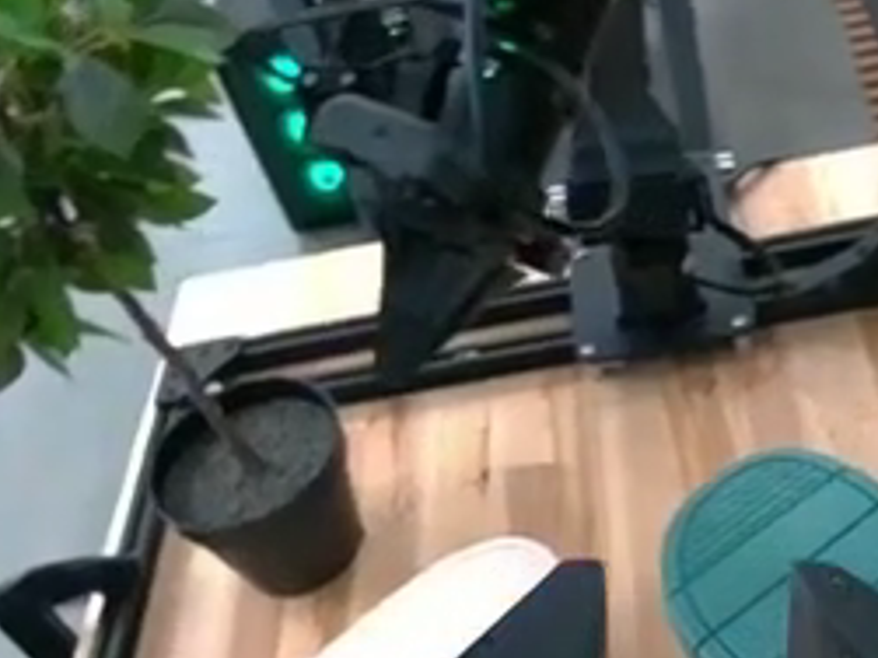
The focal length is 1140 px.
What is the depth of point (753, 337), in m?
0.804
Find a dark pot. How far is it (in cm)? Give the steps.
Position in the image: (281, 537)
Endpoints: (161, 510), (346, 473)
Size in pixels = sqrt((346 - 161)^2 + (510 - 473)^2) = 189 px
Physical size ≈ 11.2 cm
Distance = focal length * physical size / size in pixels = 1140 * 11.2 / 189 = 67.6 cm
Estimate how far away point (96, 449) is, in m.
2.194
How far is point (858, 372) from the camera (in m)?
0.765
